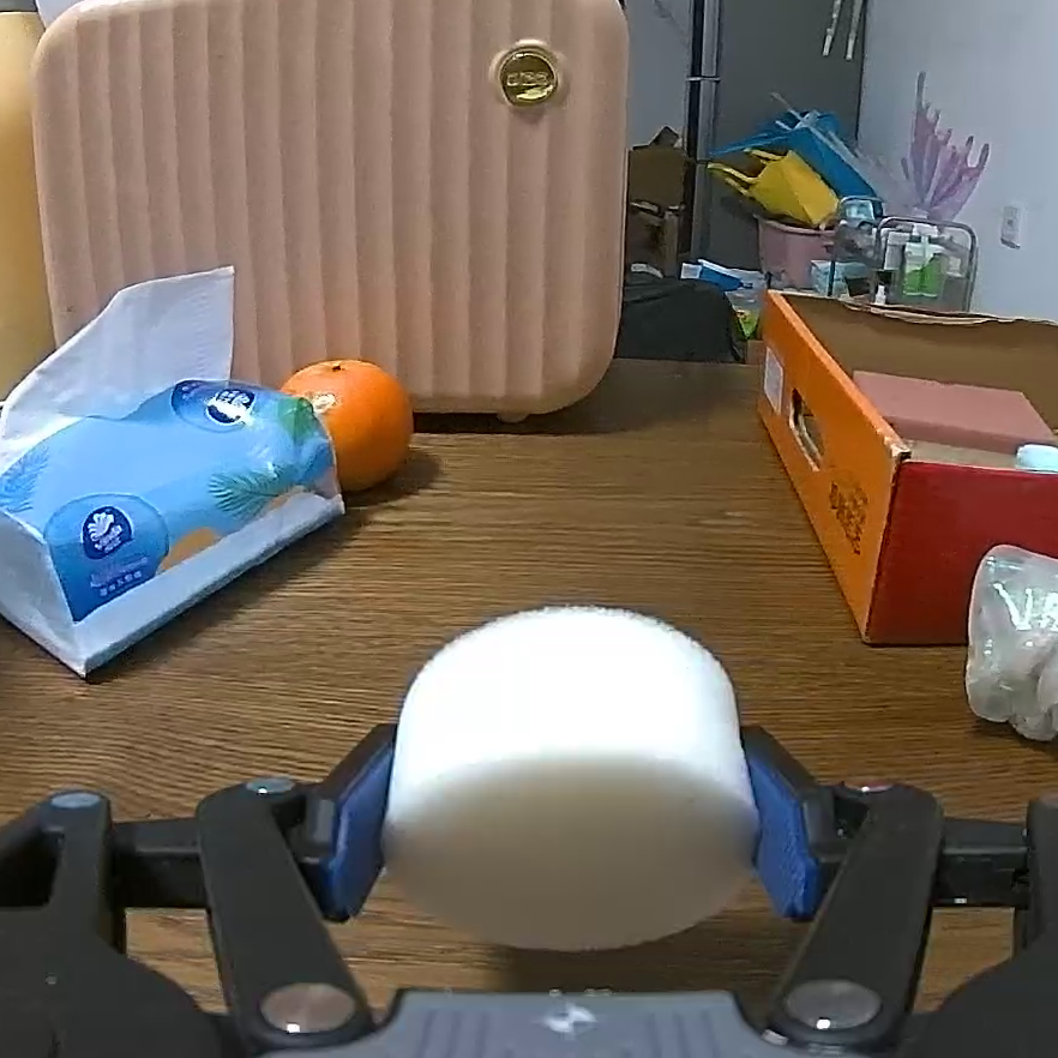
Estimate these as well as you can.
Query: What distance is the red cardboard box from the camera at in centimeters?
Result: Relative to the camera, the red cardboard box sits at a depth of 27.3 centimeters.
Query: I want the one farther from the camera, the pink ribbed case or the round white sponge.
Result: Given the pink ribbed case and the round white sponge, the farther one from the lens is the pink ribbed case.
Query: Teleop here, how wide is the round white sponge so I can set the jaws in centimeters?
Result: The span of the round white sponge from edge to edge is 5.0 centimeters.
